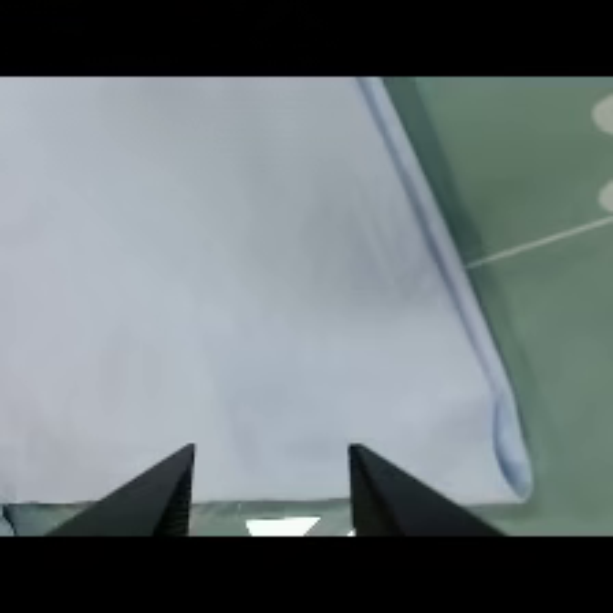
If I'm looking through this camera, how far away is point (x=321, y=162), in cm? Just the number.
22.2
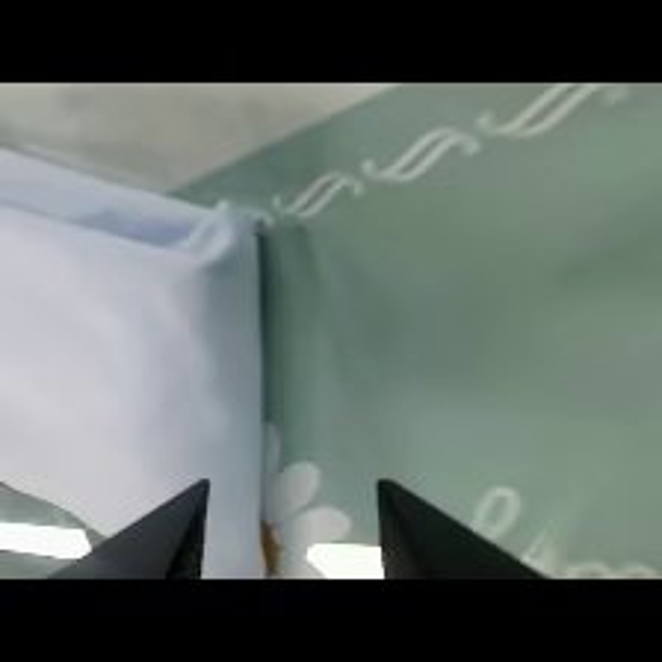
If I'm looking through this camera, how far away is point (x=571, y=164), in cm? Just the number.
16.4
